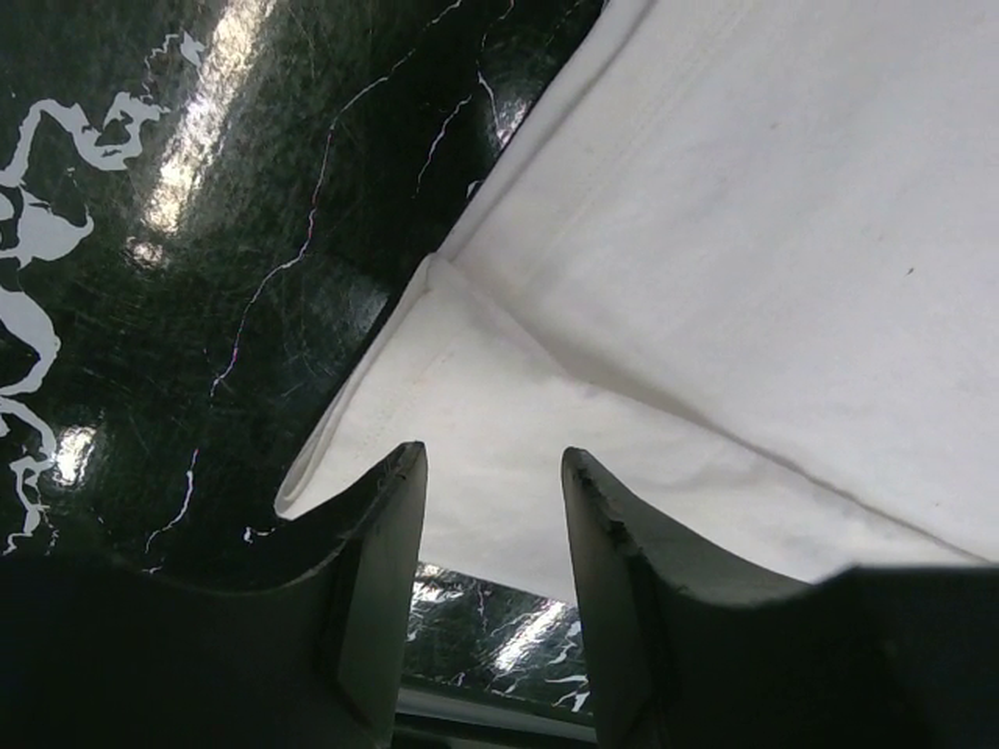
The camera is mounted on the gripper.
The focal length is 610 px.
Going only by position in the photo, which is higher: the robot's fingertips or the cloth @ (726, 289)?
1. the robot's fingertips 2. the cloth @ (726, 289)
2.

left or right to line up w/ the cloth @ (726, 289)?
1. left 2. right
2.

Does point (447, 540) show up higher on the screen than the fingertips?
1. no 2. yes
1.

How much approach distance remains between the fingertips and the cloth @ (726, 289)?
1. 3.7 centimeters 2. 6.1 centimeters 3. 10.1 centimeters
2.

